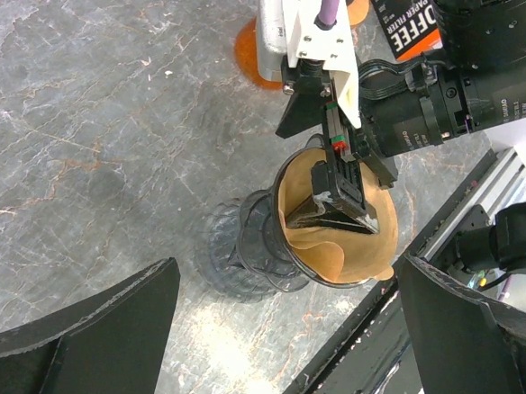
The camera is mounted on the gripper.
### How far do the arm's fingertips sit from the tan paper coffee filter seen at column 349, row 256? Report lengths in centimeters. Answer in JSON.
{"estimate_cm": 15.6}

